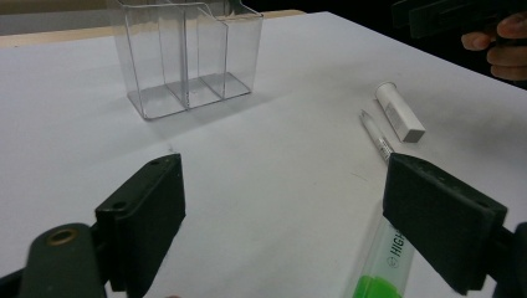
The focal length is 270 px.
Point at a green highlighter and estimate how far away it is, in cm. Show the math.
Position in the image: (380, 283)
Edges: (368, 257), (407, 271)
Size in the image = sqrt((407 - 368)**2 + (271 - 257)**2) = 41 px
Actual size ~ 2.4 cm
Distance from the camera = focal length * actual size / size in the image = 270 * 2.4 / 41 = 15.8 cm
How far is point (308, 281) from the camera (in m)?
0.164
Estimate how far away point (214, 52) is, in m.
0.250
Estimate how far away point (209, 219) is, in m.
0.186
